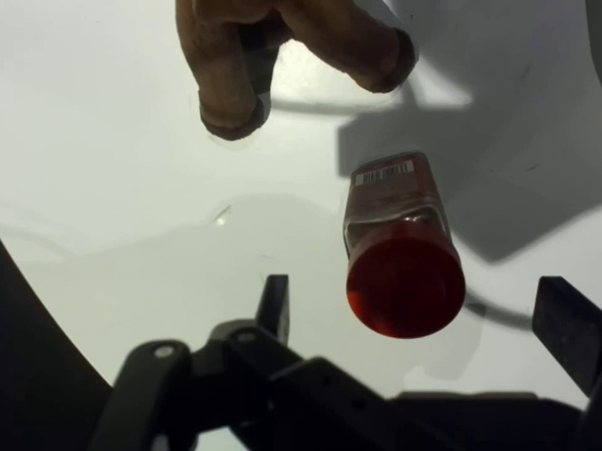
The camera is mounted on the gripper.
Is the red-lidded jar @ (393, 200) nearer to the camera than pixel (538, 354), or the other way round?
The red-lidded jar @ (393, 200)

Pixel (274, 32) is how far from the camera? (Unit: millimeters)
224mm

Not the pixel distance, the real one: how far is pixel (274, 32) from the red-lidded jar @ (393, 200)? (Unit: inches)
4.1in

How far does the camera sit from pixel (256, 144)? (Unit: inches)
10.4in

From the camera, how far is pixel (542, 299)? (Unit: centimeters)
15.0cm

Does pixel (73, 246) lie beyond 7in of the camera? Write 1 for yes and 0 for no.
1

